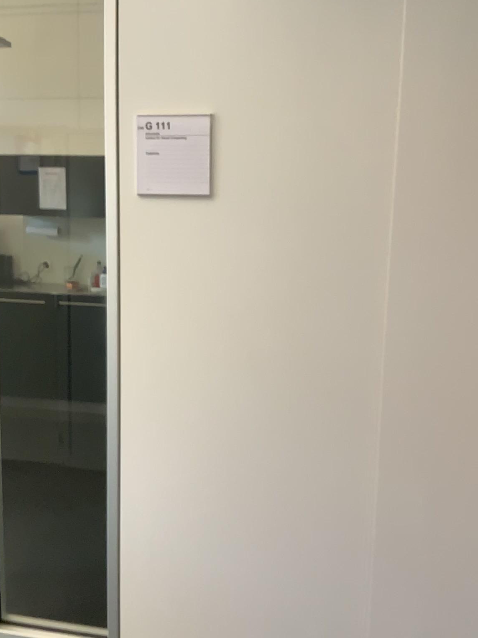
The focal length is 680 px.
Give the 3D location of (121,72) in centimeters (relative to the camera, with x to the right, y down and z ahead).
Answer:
(-32, -66, 183)

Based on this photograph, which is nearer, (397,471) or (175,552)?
(397,471)

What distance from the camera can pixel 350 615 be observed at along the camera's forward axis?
1.92 m

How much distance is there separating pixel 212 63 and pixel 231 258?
1.68 ft

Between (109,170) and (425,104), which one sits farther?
(109,170)

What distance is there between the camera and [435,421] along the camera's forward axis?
5.89ft

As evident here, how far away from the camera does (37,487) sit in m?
3.57

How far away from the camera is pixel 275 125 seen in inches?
70.0

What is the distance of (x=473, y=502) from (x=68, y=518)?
2091 millimetres

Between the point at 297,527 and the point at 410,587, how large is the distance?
35cm

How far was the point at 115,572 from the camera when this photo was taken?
204cm

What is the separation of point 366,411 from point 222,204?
0.68 metres

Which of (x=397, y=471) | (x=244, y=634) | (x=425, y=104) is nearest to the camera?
(x=425, y=104)

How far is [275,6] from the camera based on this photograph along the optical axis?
5.69 ft

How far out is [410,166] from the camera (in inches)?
67.7

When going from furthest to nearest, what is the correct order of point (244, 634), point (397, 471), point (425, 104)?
point (244, 634) → point (397, 471) → point (425, 104)

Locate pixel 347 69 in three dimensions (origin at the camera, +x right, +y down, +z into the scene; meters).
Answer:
(0.28, -0.63, 1.72)

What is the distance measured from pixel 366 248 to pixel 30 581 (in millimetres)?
1919

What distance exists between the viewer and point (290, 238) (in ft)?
5.94

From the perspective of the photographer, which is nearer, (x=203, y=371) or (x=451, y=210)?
(x=451, y=210)

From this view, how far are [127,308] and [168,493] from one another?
0.56 meters

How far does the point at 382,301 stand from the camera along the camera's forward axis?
5.85 ft

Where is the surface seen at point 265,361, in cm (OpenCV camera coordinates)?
(7, 12, 187)
